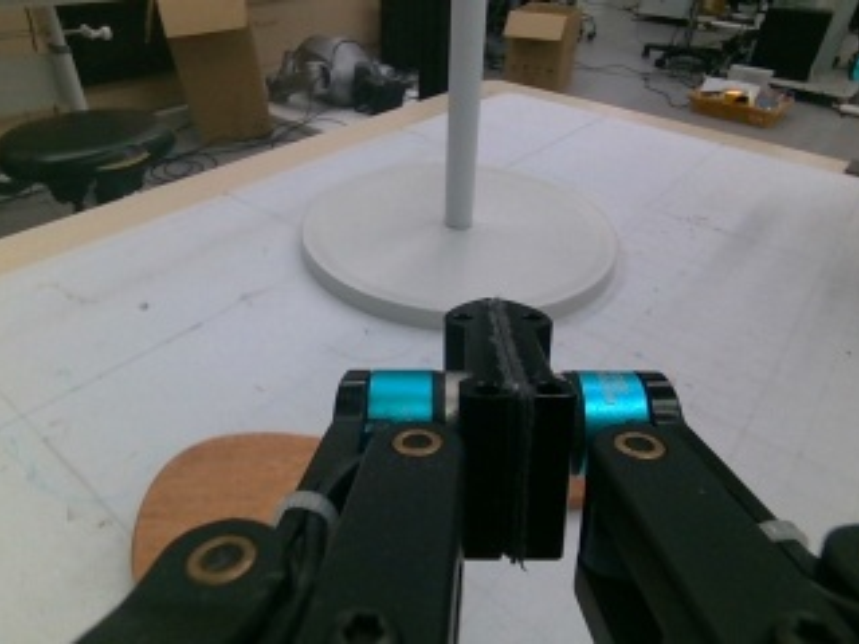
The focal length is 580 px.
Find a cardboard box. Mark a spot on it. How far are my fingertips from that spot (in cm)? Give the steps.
Where the fingertips would meet: at (484, 360), depth: about 11.4 cm
Cardboard box: at (540, 63), depth: about 286.9 cm
Forward = object depth - fingertip depth = 286.9 - 11.4 = 275.5 cm
Right of the fingertips: about 51.2 cm
Down from the fingertips: about -128.9 cm
Straight-line distance = sqrt(forward^2 + right^2 + down^2) = sqrt(275.5^2 + 51.2^2 + (-128.9)^2) = 308.4 cm
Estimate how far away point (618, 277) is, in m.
0.366
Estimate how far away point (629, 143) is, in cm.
56.4
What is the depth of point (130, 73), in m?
2.387
